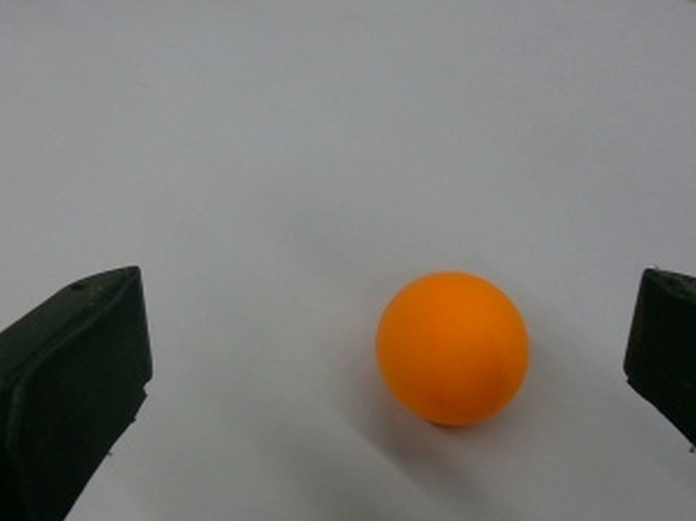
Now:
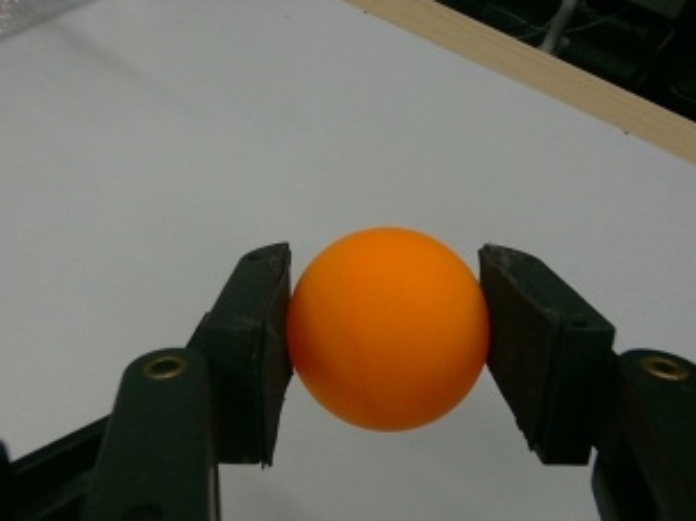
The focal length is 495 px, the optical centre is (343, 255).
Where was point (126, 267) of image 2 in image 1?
[167, 172]
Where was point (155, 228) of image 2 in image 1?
[203, 133]
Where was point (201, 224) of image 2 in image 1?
[254, 130]
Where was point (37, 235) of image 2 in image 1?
[75, 135]
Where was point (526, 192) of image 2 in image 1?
[652, 109]
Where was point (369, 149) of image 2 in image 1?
[455, 55]
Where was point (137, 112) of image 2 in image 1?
[192, 12]
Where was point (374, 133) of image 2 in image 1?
[461, 38]
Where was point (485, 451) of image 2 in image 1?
[592, 414]
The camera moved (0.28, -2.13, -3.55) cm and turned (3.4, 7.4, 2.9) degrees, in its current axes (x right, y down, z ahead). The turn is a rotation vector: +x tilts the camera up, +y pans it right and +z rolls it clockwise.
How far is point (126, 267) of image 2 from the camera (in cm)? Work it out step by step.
Same point in image 1: (167, 172)
Lens distortion: small
Without the rotation = (167, 172) rotated by (-3.4, -7.4, -2.9) degrees = (89, 209)
Disparity in y = 209 - 267 = -58 px
Pixels from centre = 209 - 255 = -46 px
Depth = (focal length * move down - pixels from centre * move ahead) / disparity = (495 * (-2.13) - (-46) * (-3.55)) / (-58) = (-1054.35 - 163.3) / (-58) = -1217.65 / (-58) = 21.0 cm
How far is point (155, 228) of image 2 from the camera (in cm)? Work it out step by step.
Same point in image 1: (203, 133)
Lens distortion: small
Without the rotation = (203, 133) rotated by (-3.4, -7.4, -2.9) degrees = (128, 168)
Disparity in y = 168 - 228 = -60 px
Pixels from centre = 168 - 255 = -87 px
Depth = (focal length * move down - pixels from centre * move ahead) / disparity = (495 * (-2.13) - (-87) * (-3.55)) / (-60) = (-1054.35 - 308.85) / (-60) = -1363.2 / (-60) = 22.7 cm
